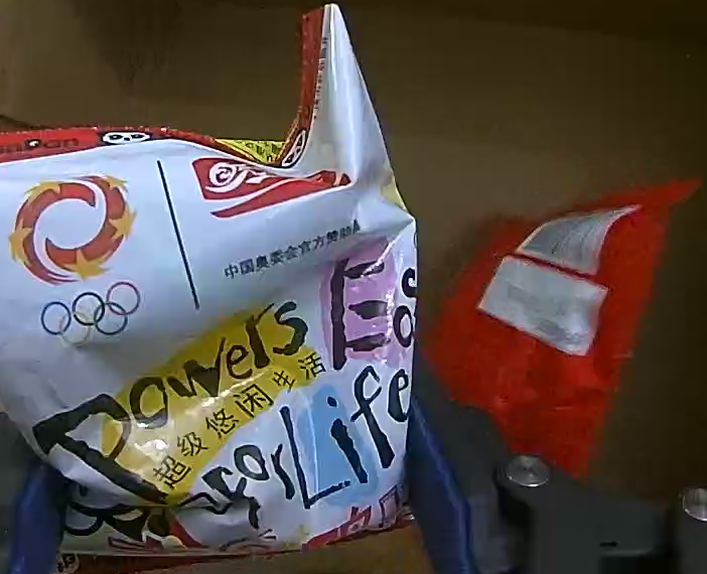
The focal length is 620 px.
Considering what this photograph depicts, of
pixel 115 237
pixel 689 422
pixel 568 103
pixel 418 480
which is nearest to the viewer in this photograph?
pixel 115 237

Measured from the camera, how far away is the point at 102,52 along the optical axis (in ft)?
0.80

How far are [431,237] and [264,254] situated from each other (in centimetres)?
15.2

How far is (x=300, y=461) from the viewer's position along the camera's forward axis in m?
0.09

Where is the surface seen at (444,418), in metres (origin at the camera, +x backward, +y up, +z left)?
(-0.098, -0.021, -0.015)

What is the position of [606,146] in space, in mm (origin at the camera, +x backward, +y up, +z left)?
(-207, 47, -93)

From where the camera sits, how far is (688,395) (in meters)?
0.19

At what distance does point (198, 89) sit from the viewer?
263 mm

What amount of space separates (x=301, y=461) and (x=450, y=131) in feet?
0.55

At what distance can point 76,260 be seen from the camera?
2.81 inches

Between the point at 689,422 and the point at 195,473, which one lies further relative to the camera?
the point at 689,422

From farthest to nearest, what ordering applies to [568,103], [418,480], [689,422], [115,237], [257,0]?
[257,0], [568,103], [689,422], [418,480], [115,237]

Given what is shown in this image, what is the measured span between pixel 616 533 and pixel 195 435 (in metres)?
0.06

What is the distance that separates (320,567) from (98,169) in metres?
0.18

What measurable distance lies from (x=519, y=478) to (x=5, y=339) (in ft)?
0.23

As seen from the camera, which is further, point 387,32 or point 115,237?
point 387,32

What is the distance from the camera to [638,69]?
203 mm

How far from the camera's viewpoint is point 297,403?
8.9 cm

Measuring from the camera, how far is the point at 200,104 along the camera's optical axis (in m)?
0.26

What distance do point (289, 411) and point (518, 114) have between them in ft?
0.55

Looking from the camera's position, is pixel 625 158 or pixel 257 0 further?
pixel 257 0

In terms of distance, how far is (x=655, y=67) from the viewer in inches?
7.91

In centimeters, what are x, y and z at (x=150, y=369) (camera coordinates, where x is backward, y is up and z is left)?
(-8.0, -1.1, 2.7)
